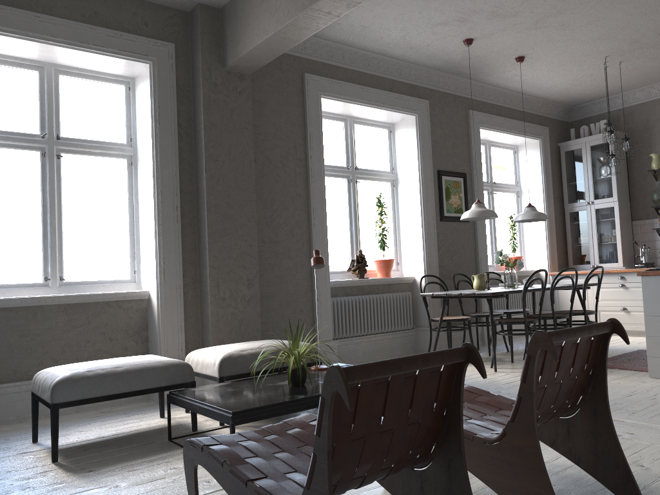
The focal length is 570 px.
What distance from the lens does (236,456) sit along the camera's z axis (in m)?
1.87

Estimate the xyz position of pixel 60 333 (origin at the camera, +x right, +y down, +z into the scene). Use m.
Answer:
(-2.24, 0.66, 4.35)

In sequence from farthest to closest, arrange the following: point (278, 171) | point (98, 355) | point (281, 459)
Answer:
1. point (278, 171)
2. point (98, 355)
3. point (281, 459)

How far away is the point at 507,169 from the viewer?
14.3m

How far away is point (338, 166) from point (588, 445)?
458cm

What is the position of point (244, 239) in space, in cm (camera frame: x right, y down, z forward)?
(-95, -7, 492)

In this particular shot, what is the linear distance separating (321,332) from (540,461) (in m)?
3.78

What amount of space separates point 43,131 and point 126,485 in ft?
10.1

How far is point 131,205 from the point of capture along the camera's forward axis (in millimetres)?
4925

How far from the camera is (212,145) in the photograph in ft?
15.7

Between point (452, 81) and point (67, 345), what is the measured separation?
5.13m

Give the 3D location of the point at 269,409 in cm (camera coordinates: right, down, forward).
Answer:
(-44, 83, 293)

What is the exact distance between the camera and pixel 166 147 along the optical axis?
15.5 ft

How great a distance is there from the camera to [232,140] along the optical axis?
16.2 feet

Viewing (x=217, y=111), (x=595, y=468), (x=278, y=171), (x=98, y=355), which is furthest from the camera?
(x=278, y=171)

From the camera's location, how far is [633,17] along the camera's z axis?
552 cm

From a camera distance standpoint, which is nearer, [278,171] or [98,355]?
[98,355]

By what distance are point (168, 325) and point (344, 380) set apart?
11.9 feet

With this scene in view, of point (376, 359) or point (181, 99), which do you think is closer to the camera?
point (181, 99)

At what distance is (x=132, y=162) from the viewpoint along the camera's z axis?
4.95 m

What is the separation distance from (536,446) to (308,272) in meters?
3.82

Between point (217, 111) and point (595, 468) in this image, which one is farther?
point (217, 111)

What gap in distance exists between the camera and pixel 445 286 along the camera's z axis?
6.41 meters
